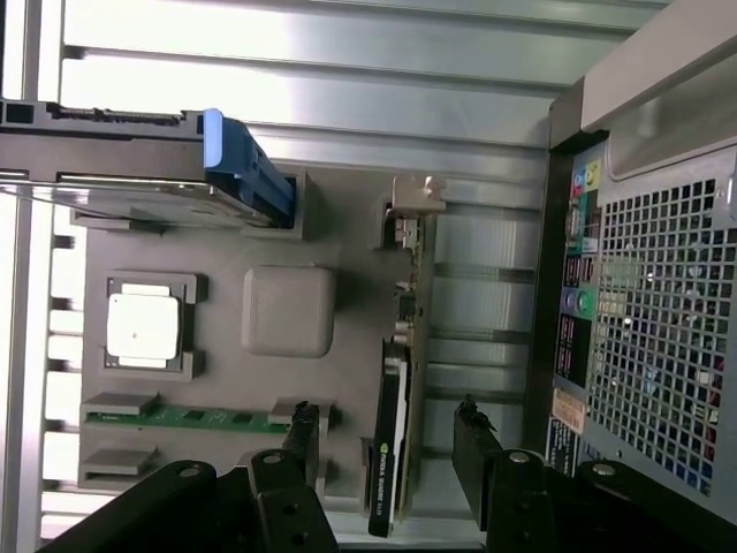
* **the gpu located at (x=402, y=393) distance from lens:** 8.3 inches
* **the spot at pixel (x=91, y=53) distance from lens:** 11.3 inches
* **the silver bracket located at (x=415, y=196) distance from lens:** 6.5 inches
